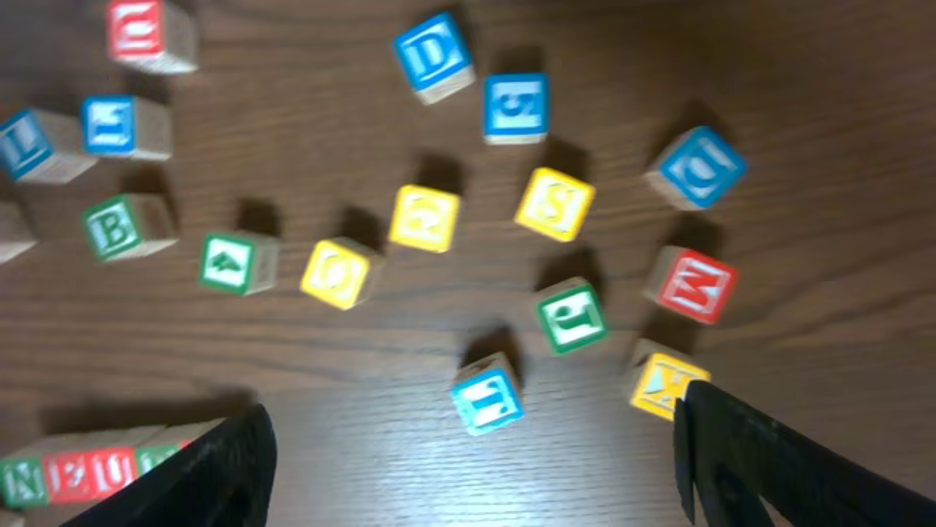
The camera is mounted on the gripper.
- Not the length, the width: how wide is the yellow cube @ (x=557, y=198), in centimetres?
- It measures about 3.2 centimetres.
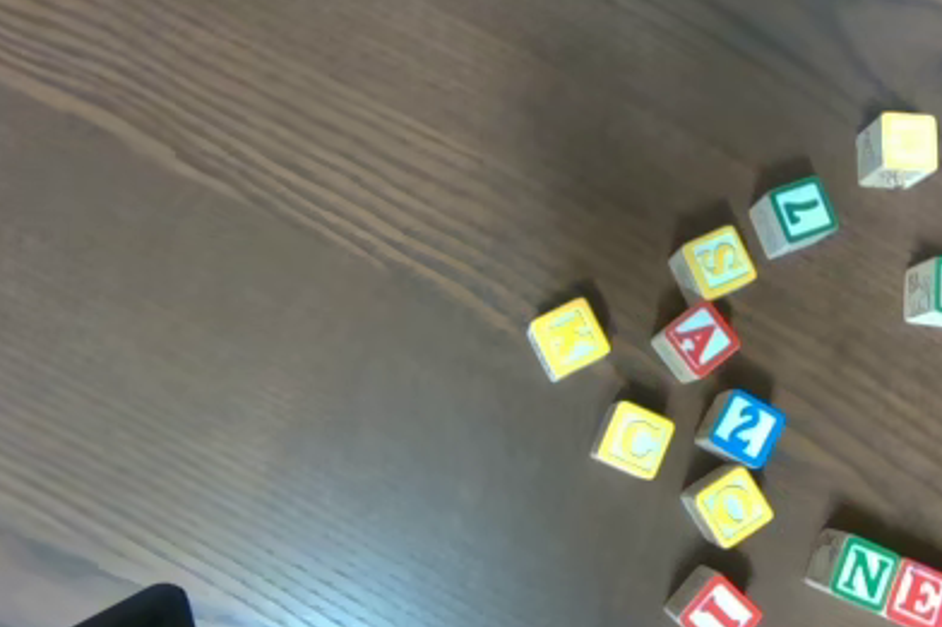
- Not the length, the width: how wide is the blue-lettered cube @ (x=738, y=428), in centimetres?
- It measures about 3.6 centimetres.
